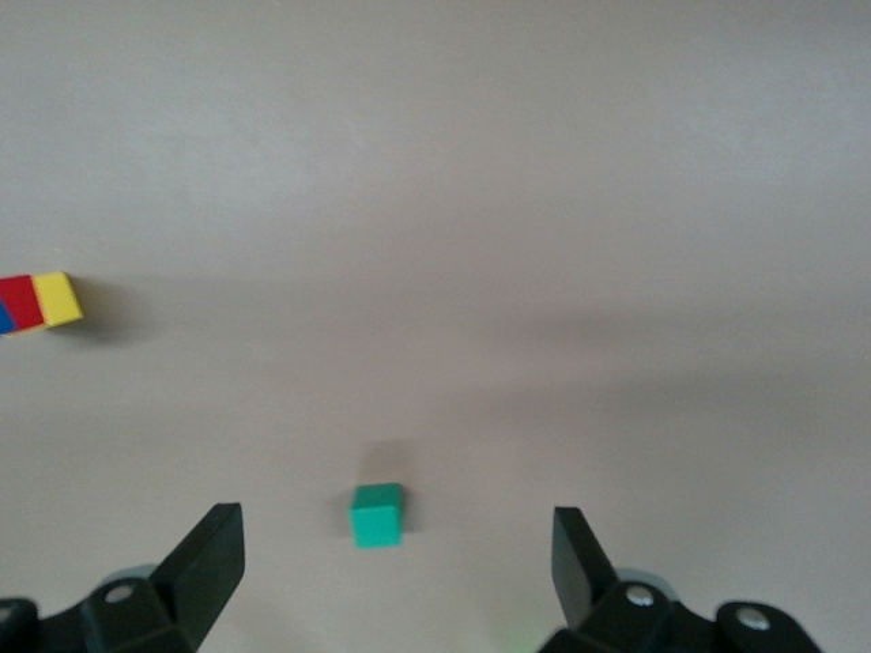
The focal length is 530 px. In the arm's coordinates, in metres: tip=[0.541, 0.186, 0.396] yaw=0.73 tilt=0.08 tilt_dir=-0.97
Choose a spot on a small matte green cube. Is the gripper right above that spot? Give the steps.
Small matte green cube: at (376, 509)
Going straight down, the gripper lands at: (428, 311)
Gap right in the image ≈ -0.057 m
Gap up in the image ≈ -0.204 m
Image right, in the arm's axes = (cos(yaw), sin(yaw)) = (cos(0.73), sin(0.73)) = (0.745, 0.667)
Image up, in the arm's axes = (-sin(yaw), cos(yaw)) = (-0.667, 0.745)
Move = gap right × image right + gap up × image up = -0.057 × (0.745, 0.667) + (-0.204) × (-0.667, 0.745) = (0.094, -0.190) m
New position = tip + move = (0.541, 0.186) + (0.094, -0.190) = (0.635, -0.004) m
Distance to move = √(0.094² + (-0.190)²) = 0.212 m
Lined up (within 0.02 m)? 0.212 ≥ 0.02, so no
